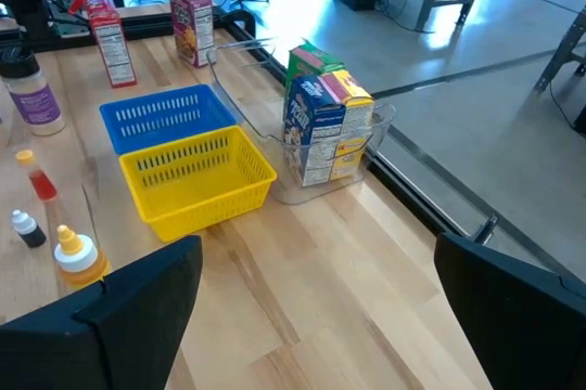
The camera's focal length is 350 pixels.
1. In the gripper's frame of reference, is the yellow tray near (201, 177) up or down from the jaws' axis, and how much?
The gripper should go 8.7 cm down.
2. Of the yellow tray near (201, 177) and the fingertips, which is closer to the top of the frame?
The yellow tray near (201, 177) is nearer the top of the frame than the fingertips.
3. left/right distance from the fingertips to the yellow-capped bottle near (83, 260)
Something like 17.4 cm left.
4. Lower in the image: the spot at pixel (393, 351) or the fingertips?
In the image, the spot at pixel (393, 351) appears lower than the fingertips.
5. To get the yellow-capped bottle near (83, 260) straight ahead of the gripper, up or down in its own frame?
Move down.
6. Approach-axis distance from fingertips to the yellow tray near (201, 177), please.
Close to 35.0 cm.
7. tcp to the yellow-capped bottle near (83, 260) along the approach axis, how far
I'd say 14.0 cm.
